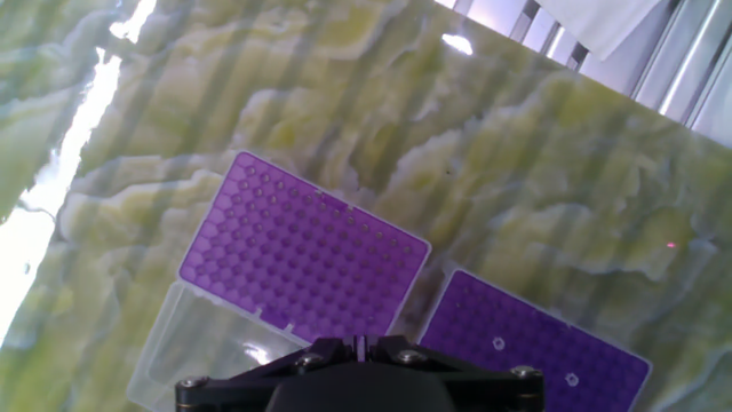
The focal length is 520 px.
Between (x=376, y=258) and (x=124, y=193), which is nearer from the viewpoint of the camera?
(x=376, y=258)

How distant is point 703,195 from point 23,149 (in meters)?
0.43

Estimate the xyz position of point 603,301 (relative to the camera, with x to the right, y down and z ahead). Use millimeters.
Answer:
(148, 63, 329)

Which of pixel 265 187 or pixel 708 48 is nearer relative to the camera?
pixel 265 187

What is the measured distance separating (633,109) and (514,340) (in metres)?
0.16

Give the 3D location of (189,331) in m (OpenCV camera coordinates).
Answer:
(-0.116, 0.083, 0.334)

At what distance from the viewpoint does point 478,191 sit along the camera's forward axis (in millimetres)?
329

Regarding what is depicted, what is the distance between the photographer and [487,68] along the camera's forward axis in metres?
0.33

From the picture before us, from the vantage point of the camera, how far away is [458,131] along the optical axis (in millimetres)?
328

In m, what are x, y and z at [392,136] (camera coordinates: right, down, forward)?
(0.015, -0.042, 0.329)

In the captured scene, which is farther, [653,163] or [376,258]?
[653,163]

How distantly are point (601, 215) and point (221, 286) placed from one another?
235 millimetres

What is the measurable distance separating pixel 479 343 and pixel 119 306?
0.747 ft

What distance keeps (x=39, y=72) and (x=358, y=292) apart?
248mm

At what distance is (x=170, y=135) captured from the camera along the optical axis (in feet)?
1.09

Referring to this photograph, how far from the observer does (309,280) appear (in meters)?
0.29

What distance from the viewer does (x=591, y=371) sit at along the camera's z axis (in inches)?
11.21

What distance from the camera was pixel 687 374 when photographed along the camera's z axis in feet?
1.08

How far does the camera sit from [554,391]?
11.20 inches

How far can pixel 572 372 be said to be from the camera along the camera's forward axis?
0.28m

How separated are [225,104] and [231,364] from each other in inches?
6.57
